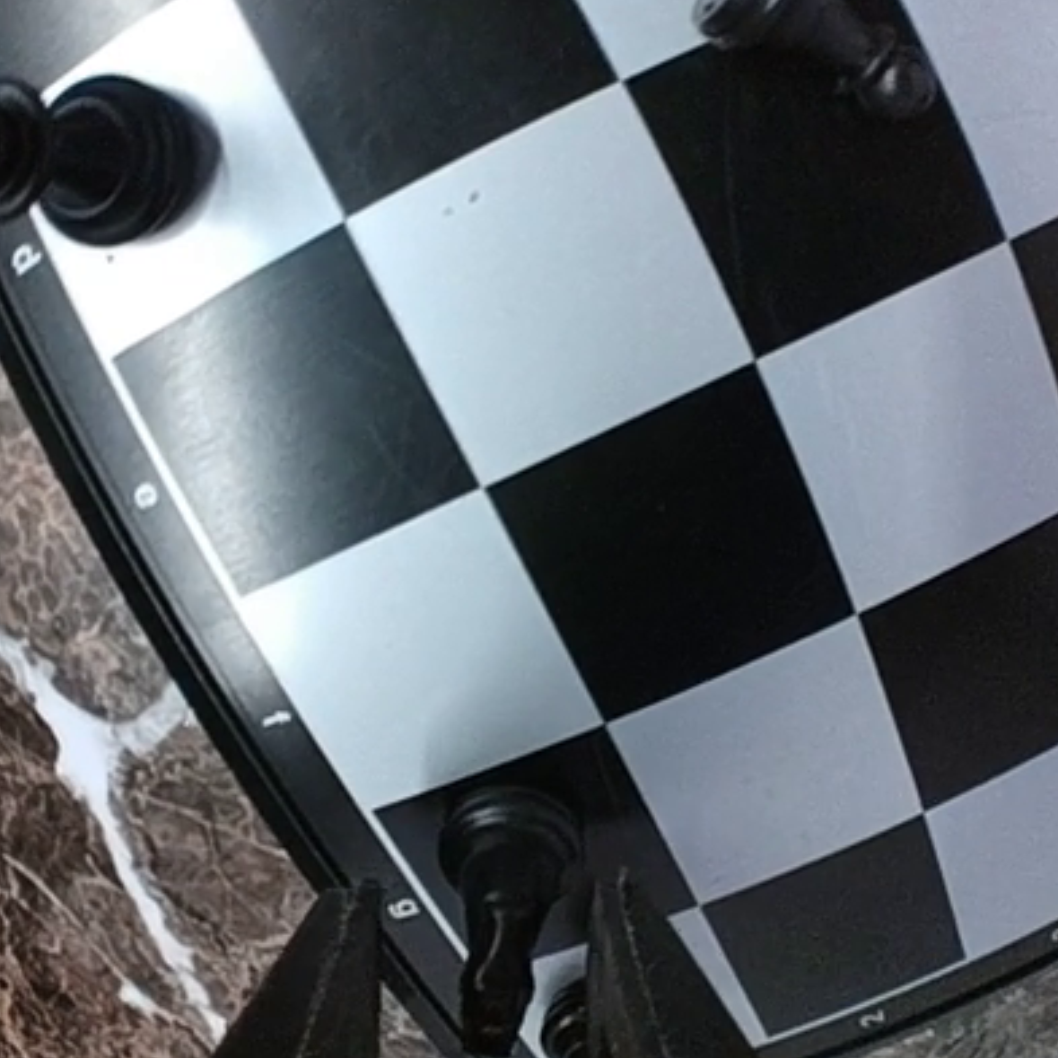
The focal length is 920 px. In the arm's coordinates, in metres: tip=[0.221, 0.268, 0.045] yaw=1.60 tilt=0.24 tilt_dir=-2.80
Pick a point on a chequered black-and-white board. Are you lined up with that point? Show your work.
Chequered black-and-white board: at (561, 297)
Where the gripper would land: (484, 927)
Offset right in the image: about 0.007 m
Offset up in the image: about 0.067 m
Image right, in the arm's axes = (cos(yaw), sin(yaw)) = (cos(1.60), sin(1.60)) = (-0.029, 1.000)
Image up, in the arm's axes = (-sin(yaw), cos(yaw)) = (-1.000, -0.029)
Move = offset right * image right + offset up * image up = 0.007 * (-0.029, 1.000) + 0.067 * (-1.000, -0.029) = (-0.067, 0.005) m
New position = tip + move = (0.221, 0.268) + (-0.067, 0.005) = (0.154, 0.273) m
Distance to move = sqrt((-0.067)^2 + 0.005^2) = 0.067 m
Lined up (within 0.02 m)? 0.067 >= 0.02, so no
